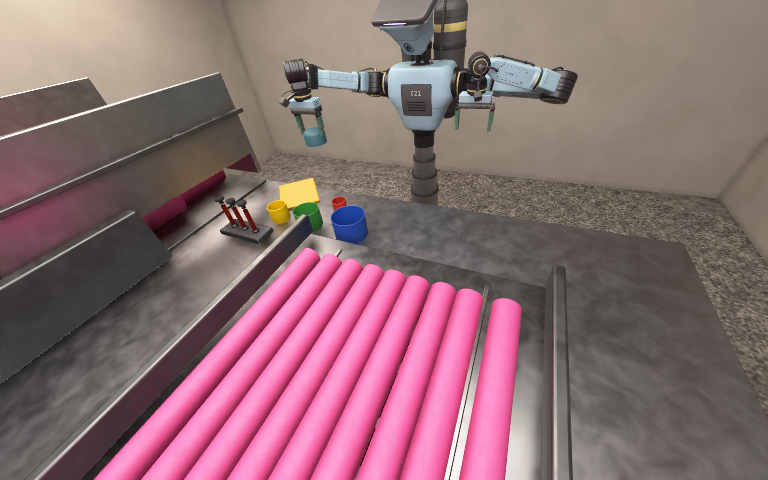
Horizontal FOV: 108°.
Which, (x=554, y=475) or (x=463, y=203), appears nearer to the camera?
(x=554, y=475)

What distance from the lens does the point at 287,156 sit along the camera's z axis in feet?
12.465

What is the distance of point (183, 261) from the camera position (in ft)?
3.580

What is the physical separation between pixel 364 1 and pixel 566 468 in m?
3.100

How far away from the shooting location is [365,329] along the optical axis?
670 millimetres

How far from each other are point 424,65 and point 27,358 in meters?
1.643

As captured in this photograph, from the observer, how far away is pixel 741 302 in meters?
1.569

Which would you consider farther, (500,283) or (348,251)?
(348,251)

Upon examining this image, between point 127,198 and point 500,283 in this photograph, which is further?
point 127,198

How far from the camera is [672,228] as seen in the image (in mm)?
2051

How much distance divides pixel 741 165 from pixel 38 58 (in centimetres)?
501.2

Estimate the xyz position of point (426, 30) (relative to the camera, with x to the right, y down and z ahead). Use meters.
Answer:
(0.164, -0.808, 1.081)

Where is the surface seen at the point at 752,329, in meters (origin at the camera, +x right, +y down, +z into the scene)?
(1.910, 0.464, 1.453)

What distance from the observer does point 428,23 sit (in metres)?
1.068

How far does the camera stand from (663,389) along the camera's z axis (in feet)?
1.969

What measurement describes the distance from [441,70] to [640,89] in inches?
74.30

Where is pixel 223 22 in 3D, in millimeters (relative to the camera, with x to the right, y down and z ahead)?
(-1678, -2274, 2930)

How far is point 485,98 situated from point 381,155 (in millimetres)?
2377

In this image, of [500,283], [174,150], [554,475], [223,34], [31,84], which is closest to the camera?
[554,475]

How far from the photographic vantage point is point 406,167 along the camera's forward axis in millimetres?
3201

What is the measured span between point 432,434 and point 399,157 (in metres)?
2.991

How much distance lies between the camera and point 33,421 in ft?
2.256

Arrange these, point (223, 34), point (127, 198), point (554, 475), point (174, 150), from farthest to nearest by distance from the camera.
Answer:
point (223, 34)
point (174, 150)
point (127, 198)
point (554, 475)
